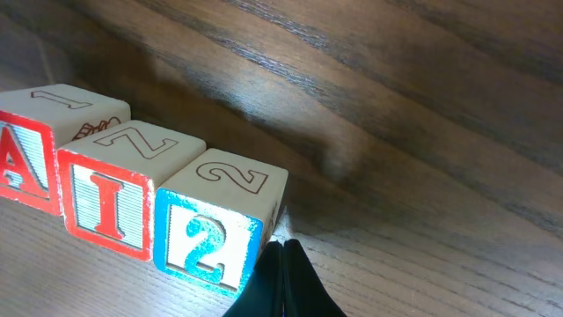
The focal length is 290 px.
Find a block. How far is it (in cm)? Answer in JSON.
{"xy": [118, 163], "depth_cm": 7.3}
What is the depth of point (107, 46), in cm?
9.4
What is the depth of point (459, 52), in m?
0.07
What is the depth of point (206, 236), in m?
0.07
